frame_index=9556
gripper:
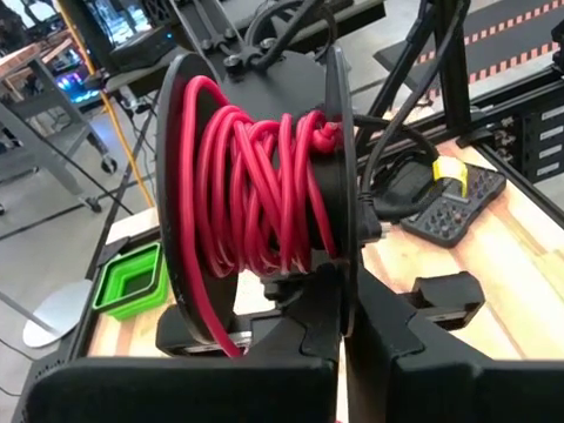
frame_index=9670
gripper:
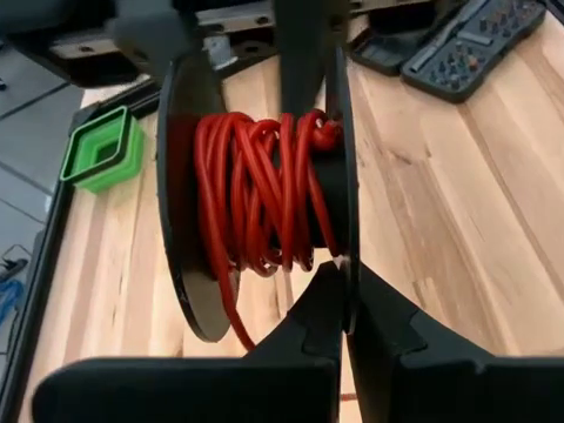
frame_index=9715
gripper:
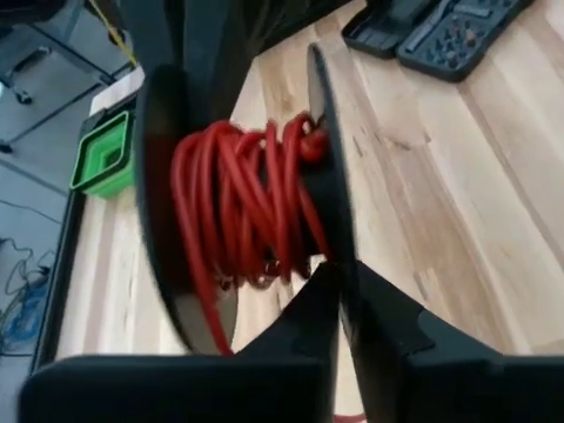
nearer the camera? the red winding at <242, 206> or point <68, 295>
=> Of point <68, 295> and the red winding at <242, 206>, the one nearer the lens is the red winding at <242, 206>.
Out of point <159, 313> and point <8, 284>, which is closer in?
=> Of the two, point <159, 313> and point <8, 284>, the one nearest the camera is point <159, 313>.
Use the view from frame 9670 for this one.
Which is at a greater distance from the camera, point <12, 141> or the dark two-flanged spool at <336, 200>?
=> Ranking point <12, 141> and the dark two-flanged spool at <336, 200> by depth, the farther comes out as point <12, 141>.
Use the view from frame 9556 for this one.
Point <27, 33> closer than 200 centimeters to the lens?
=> no
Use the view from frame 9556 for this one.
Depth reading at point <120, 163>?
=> Seen from the camera, point <120, 163> lies at a depth of 328 centimeters.
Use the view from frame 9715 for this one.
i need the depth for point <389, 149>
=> The distance between the lens and point <389, 149> is 40 centimeters.
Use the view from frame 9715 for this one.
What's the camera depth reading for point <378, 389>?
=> The distance between the camera and point <378, 389> comes out to 7 centimeters.
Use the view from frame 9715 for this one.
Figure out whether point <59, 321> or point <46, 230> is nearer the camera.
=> Depth-wise, of point <46, 230> and point <59, 321>, the nearer is point <59, 321>.
